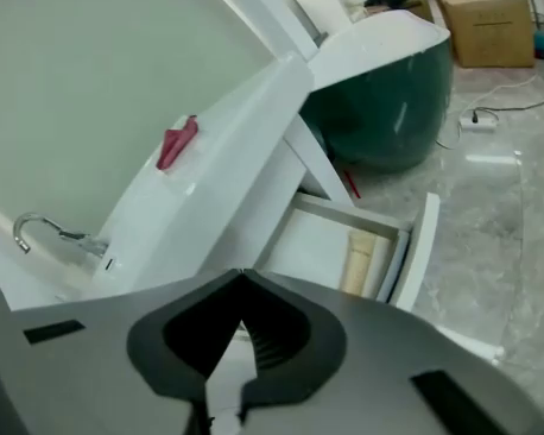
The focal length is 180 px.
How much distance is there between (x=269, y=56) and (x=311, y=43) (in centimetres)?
29.3

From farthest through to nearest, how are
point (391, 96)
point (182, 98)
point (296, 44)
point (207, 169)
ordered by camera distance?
point (296, 44), point (182, 98), point (391, 96), point (207, 169)

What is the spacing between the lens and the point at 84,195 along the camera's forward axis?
47.7cm

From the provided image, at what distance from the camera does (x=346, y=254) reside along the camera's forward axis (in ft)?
1.027

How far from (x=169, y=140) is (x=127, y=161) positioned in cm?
27.1

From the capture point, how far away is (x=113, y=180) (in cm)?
53.8

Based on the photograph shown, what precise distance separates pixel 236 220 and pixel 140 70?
2.683 feet

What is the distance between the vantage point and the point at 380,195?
31.84 inches

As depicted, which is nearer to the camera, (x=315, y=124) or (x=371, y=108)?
(x=371, y=108)

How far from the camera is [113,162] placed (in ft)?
1.704

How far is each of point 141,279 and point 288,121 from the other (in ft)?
0.690

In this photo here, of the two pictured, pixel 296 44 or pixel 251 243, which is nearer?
pixel 251 243

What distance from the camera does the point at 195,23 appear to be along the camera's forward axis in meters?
0.518

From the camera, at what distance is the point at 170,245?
136mm

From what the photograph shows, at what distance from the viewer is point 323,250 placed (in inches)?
13.29

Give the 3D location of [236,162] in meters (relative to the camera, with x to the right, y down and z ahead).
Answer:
(-0.031, -0.050, 0.154)

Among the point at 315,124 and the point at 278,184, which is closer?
the point at 278,184

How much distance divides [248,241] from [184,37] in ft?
3.222

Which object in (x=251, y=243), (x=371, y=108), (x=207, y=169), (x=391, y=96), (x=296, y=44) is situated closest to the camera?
(x=207, y=169)

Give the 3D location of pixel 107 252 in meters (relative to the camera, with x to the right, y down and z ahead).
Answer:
(-0.471, 0.125, 0.403)

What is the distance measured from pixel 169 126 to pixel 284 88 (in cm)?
68.8

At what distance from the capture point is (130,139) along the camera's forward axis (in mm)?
536

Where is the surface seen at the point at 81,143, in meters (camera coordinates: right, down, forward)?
(-0.717, -0.251, 0.415)
